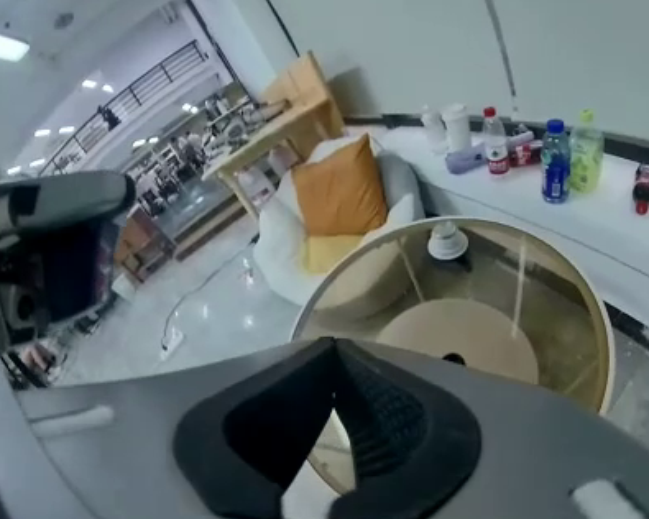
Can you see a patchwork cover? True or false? false
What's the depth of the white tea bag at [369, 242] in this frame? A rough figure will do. can't see any white tea bag
What distance is the small white pot at [447, 242] from the camera at? A rough figure will do. roughly 461mm
